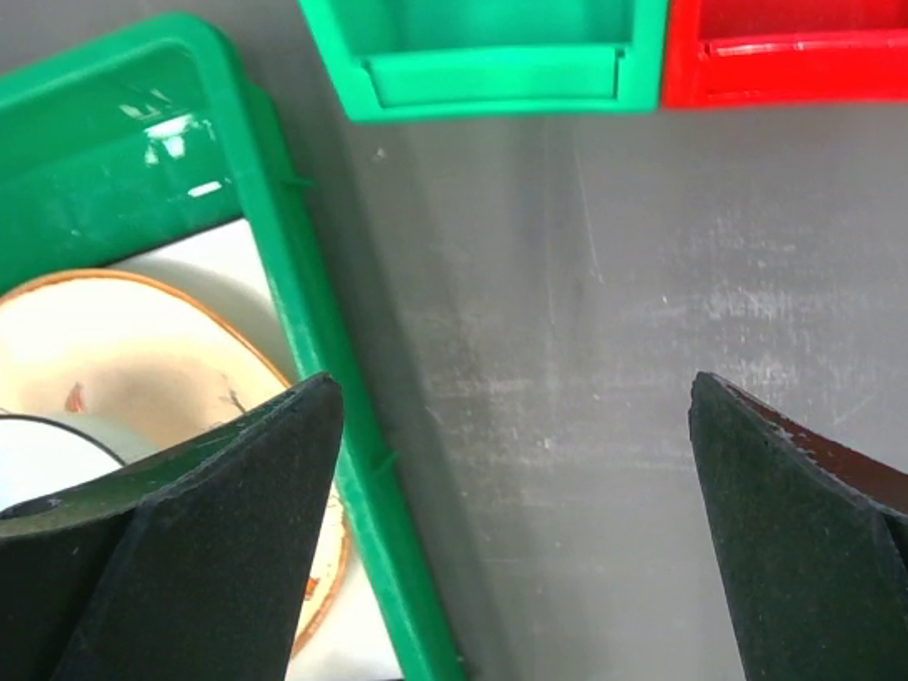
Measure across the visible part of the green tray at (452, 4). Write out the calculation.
Physical span ≈ 12.0 cm
Edge pixels: (304, 8), (667, 8)
Span in the image = 667 − 304 = 363 px
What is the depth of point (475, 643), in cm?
30.8
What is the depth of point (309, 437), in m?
0.125
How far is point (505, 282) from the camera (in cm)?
28.8
